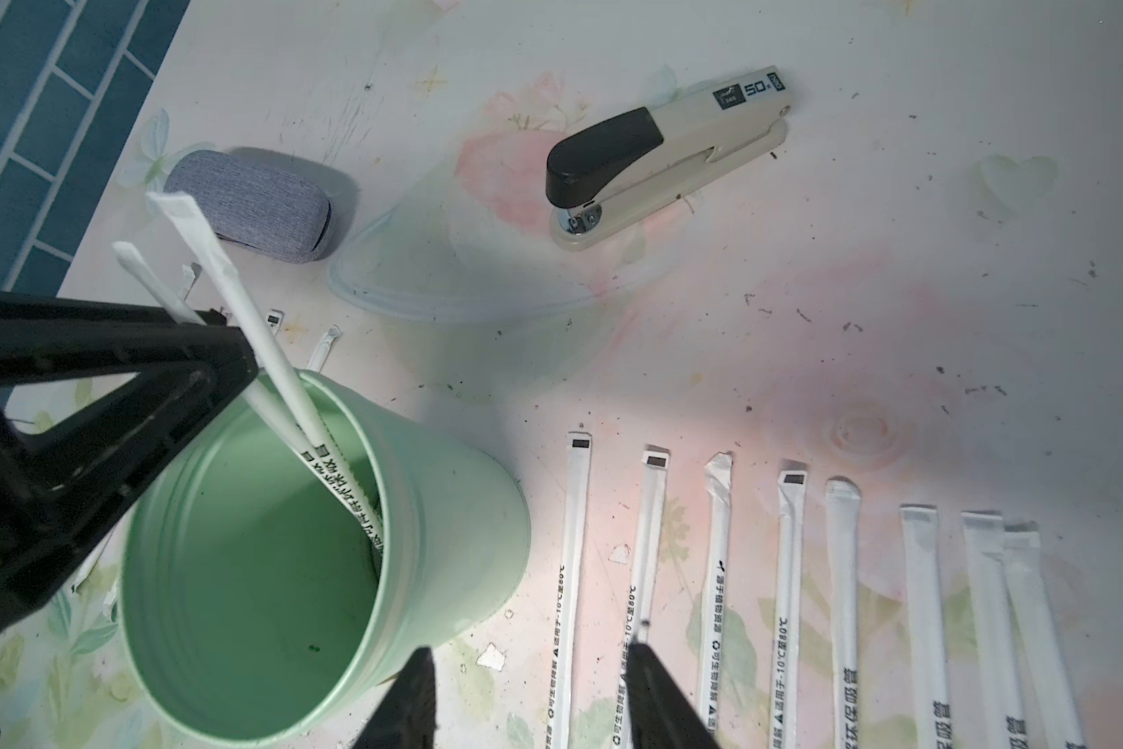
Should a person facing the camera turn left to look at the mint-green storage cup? No.
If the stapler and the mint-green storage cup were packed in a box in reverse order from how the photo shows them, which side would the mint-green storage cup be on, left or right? Right.
